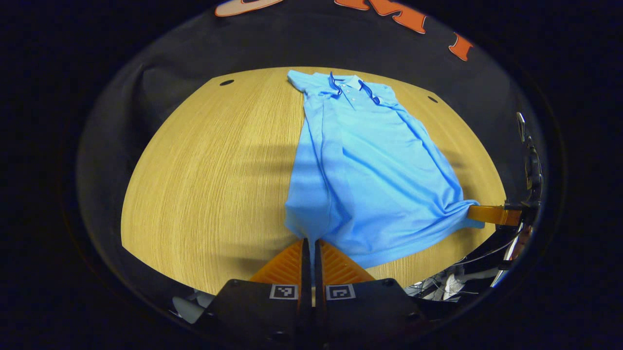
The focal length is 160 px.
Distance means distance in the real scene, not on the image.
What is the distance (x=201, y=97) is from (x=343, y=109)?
0.473 meters

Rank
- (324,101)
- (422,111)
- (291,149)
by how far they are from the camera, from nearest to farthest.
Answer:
(291,149) < (324,101) < (422,111)

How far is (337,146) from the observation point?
0.771ft

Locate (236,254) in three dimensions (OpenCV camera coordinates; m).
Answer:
(-0.092, 0.106, 0.156)

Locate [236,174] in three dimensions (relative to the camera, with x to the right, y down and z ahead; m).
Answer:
(-0.112, -0.009, 0.216)

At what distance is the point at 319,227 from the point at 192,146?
30.0 cm

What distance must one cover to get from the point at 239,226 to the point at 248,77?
572mm

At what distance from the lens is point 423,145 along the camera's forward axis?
0.876 ft

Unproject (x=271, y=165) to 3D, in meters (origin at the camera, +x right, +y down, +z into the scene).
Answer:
(-0.059, -0.024, 0.228)

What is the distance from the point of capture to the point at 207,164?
224 millimetres

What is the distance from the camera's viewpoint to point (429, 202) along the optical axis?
192 mm

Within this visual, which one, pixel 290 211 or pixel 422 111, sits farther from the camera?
pixel 422 111

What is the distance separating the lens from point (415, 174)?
0.724 ft

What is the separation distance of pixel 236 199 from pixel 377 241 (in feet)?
0.640

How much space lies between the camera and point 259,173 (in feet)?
0.717

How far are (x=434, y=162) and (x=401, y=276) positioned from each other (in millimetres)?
250

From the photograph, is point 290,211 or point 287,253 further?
point 290,211

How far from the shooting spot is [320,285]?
0.074 m

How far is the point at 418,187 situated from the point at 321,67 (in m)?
0.619

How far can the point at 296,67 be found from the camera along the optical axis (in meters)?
0.474

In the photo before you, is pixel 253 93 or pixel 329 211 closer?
pixel 329 211

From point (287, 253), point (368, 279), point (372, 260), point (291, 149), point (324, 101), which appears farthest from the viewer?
point (324, 101)

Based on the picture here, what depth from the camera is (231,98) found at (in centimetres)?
34.0
